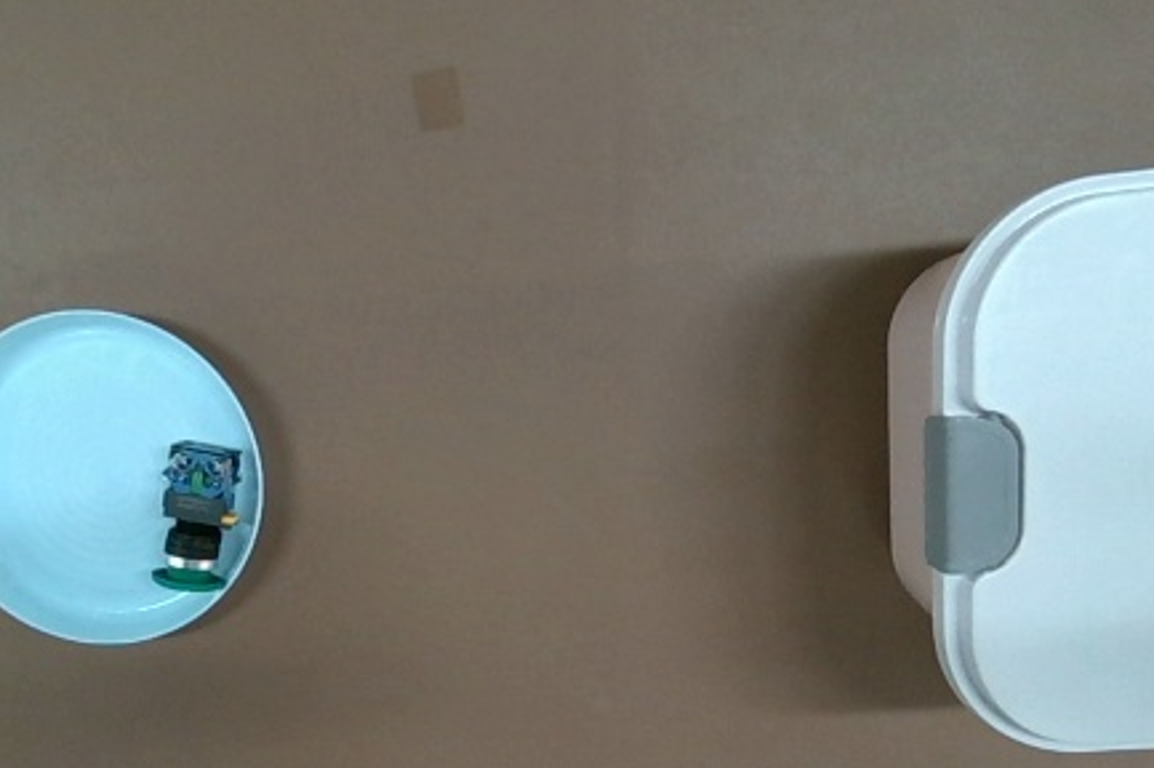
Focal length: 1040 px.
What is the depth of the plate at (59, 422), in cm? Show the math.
True size ≈ 18.5 cm
Edge pixels: (94, 310), (94, 644)
Apparent size = 644 - 310 = 334 px
Depth = focal length × true size / apparent size = 1040 × 18.5 / 334 = 57.6 cm
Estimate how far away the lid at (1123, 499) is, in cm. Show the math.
True size ≈ 23.1 cm
Edge pixels: (1123, 174), (1123, 745)
Apparent size = 745 - 174 = 571 px
Depth = focal length × true size / apparent size = 1040 × 23.1 / 571 = 42.1 cm
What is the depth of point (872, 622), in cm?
58.3
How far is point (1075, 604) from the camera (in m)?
0.419
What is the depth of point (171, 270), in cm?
55.6
